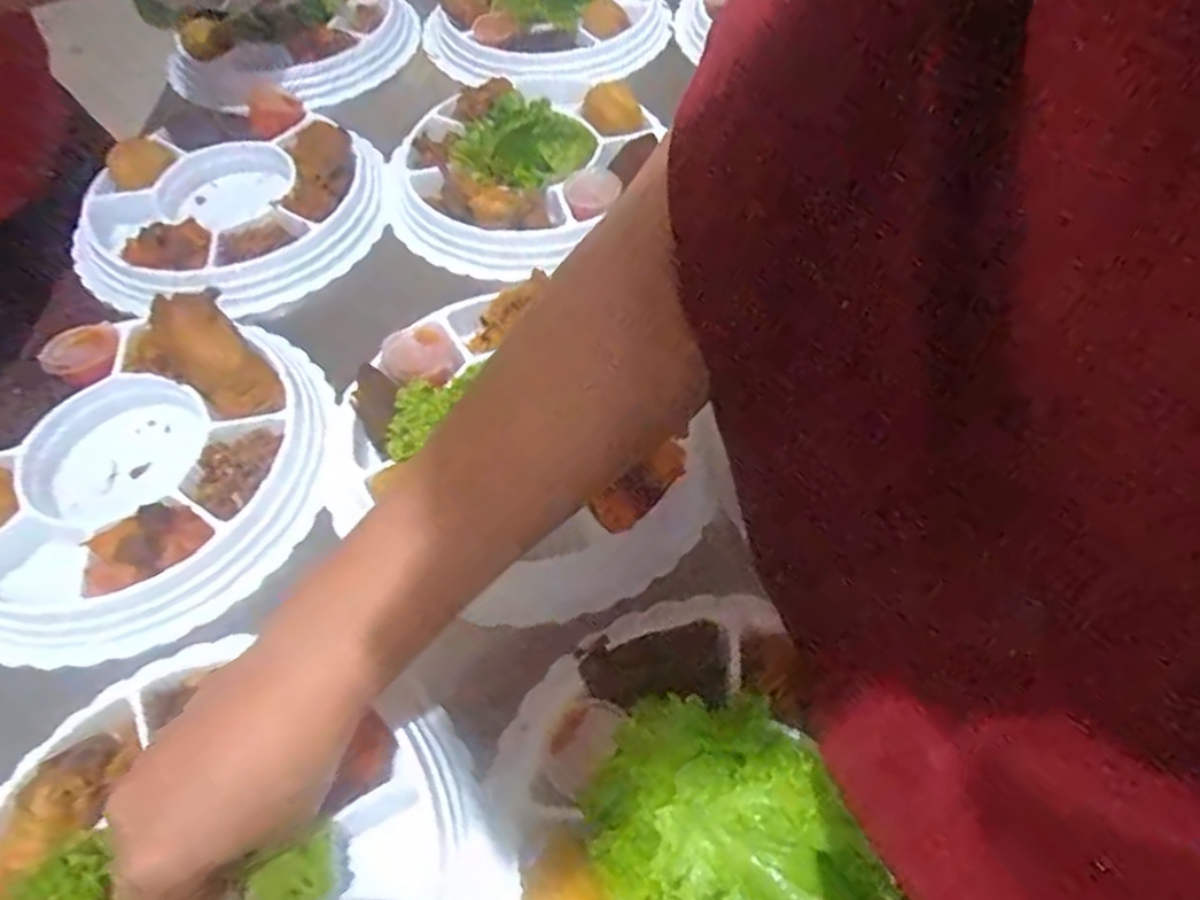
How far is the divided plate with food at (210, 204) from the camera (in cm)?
58.9
